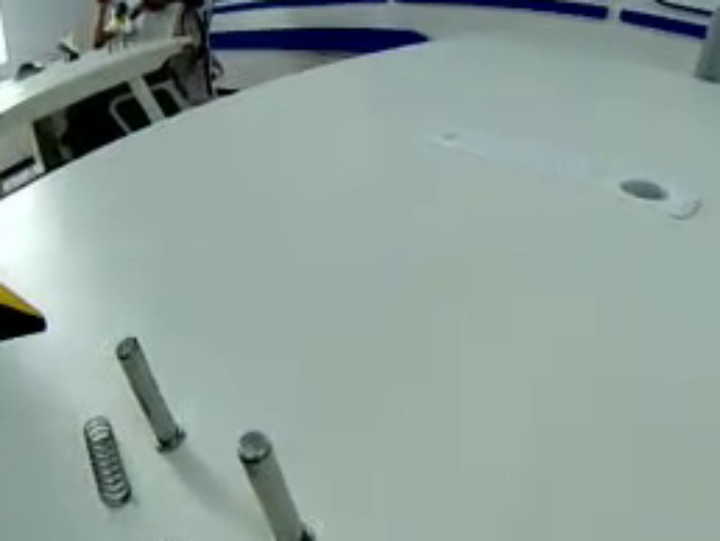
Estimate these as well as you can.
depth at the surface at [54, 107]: 1.865 metres
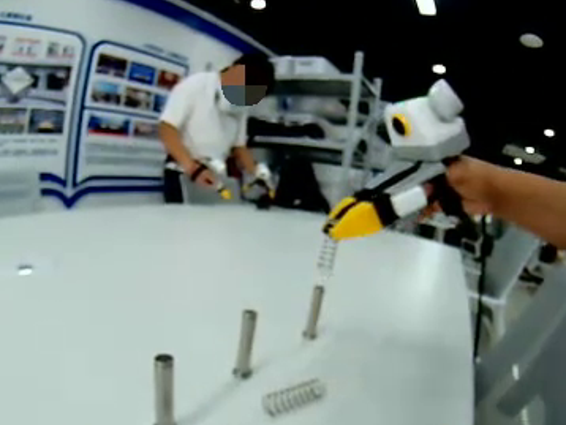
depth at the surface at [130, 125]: 2.333 metres
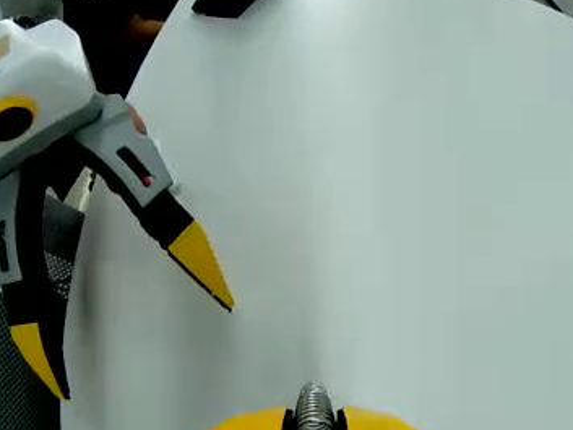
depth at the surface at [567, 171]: 0.265 metres
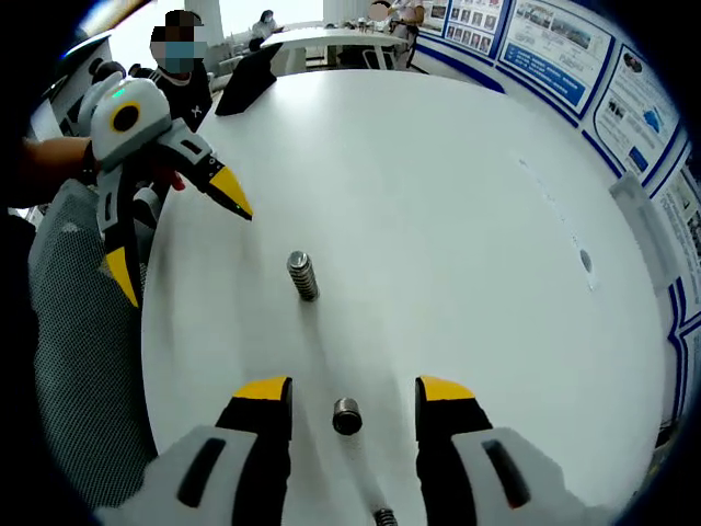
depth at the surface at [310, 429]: 0.139 metres
